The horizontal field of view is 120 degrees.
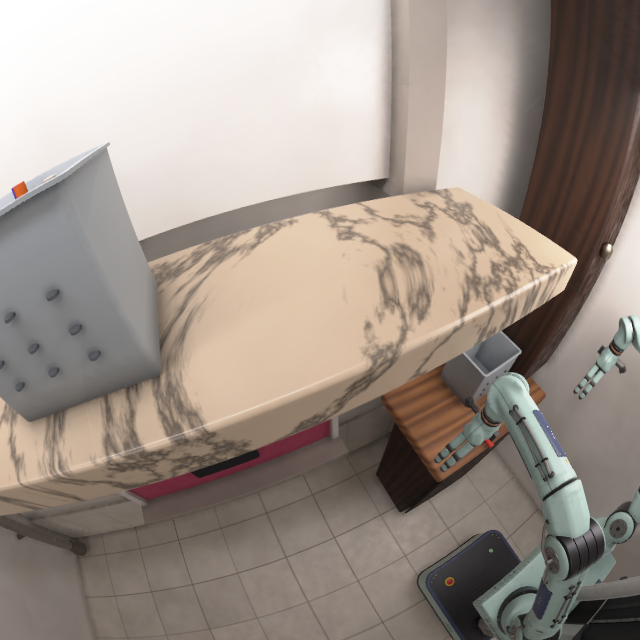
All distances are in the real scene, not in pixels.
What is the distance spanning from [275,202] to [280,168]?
4.85 inches

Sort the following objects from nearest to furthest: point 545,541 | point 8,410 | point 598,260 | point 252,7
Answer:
point 8,410 < point 252,7 < point 545,541 < point 598,260

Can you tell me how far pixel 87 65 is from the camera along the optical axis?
0.25 metres

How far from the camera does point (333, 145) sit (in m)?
0.53

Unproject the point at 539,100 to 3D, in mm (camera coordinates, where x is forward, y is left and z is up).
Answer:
(700, -800, 800)

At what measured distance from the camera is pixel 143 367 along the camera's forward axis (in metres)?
0.27

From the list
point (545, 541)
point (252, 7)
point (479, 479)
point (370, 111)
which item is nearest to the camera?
point (252, 7)

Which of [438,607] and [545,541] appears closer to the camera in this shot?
[545,541]

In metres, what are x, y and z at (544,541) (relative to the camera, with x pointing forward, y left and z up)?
(0.333, -0.397, -0.392)

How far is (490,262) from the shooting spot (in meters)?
0.41

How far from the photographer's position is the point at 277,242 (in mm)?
468

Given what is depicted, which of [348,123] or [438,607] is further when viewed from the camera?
[438,607]

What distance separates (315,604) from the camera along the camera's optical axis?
1.13 metres

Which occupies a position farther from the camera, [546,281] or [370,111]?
[370,111]

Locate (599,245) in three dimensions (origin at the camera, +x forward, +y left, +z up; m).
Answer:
(0.607, -0.815, 0.217)

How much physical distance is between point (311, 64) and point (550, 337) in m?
1.09

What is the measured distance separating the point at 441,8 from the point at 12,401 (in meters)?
0.91

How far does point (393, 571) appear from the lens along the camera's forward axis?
1.25 m

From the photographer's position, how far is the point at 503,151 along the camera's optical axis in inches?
31.53

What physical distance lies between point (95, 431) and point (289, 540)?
5.383 ft

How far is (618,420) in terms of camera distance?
806mm

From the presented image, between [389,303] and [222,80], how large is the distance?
0.44m

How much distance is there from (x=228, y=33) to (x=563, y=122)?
0.87 m
